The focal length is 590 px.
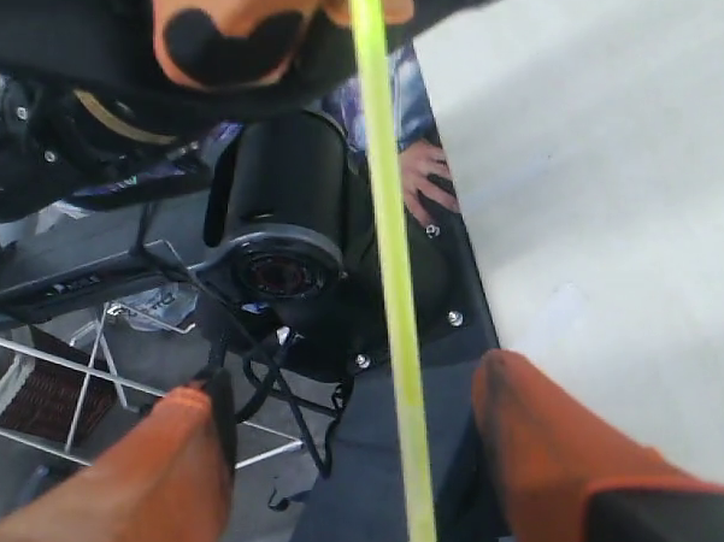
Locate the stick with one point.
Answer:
[390,248]

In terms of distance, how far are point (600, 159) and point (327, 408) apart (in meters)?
0.246

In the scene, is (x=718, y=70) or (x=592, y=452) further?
(x=718, y=70)

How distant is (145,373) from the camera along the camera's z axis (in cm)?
201.6

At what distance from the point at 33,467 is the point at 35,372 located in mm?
457

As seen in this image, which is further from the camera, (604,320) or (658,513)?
(604,320)

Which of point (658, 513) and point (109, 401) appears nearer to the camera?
point (658, 513)

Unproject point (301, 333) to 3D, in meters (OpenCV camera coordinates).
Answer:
(-0.038, 0.039, 0.371)

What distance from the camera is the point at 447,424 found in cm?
35.6

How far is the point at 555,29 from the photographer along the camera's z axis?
46.2 cm

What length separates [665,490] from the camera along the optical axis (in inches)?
2.82

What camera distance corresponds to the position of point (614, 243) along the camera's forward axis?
34.6 centimetres

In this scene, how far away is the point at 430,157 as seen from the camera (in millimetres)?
475

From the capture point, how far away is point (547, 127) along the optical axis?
41.8 centimetres

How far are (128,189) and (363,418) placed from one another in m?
0.203

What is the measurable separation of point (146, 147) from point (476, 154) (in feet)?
0.879

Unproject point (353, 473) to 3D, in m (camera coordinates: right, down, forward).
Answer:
(-0.006, 0.131, 0.392)

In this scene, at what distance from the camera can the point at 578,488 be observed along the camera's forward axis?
7.9 cm
